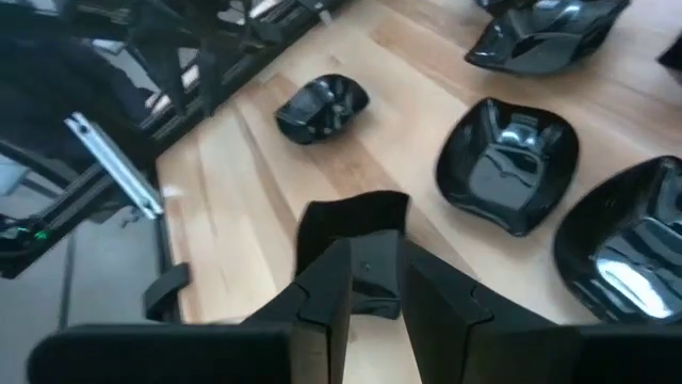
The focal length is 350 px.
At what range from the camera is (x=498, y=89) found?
0.268 m

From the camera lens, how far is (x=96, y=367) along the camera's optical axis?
0.036 metres

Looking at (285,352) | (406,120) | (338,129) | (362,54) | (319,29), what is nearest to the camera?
(285,352)

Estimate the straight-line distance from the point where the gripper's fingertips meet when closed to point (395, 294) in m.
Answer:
0.119

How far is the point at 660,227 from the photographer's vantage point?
0.163m

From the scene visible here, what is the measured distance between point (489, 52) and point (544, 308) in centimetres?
18.6

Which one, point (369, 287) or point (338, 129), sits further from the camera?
point (338, 129)

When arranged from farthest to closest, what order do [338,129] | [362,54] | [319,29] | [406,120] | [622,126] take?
[319,29], [362,54], [338,129], [406,120], [622,126]

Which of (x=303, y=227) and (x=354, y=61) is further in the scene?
(x=354, y=61)

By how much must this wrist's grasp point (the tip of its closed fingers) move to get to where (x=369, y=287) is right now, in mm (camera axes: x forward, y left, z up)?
(117, -8, -42)

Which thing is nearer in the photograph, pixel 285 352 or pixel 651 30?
pixel 285 352

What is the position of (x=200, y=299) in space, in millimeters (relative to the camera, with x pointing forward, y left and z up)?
(316, 129, -96)

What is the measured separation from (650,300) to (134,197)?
1.523 feet

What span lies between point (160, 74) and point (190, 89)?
158mm

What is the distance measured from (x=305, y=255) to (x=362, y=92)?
0.163 meters

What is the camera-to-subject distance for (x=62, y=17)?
0.938 ft

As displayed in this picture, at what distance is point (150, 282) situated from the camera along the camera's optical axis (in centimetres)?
35.8

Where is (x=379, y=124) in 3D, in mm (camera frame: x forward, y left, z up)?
(311, -35, 63)

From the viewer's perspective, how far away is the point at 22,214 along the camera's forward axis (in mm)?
464

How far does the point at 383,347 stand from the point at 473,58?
22.4cm

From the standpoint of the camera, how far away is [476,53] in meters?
0.267

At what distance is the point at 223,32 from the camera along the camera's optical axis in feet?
1.128

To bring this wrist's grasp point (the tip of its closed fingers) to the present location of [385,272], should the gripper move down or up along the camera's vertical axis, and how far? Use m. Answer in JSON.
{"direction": "down", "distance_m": 0.033}

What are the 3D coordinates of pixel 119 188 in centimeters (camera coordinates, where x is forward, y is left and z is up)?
(42.4, 27.4, 0.8)

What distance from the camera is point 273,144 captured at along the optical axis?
0.370 metres

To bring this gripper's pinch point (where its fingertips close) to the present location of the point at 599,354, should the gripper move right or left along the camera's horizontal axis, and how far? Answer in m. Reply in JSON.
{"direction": "right", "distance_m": 0.016}

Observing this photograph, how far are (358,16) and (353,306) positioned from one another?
13.39 inches
